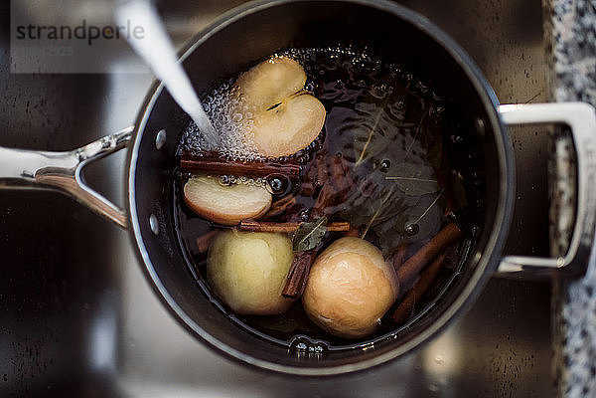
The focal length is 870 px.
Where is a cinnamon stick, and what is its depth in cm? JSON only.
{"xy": [320, 208], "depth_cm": 50.9}
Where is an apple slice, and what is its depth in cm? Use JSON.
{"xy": [279, 107], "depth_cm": 50.7}
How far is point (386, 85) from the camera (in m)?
0.512
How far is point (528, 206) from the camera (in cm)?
53.7
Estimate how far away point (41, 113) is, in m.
0.586
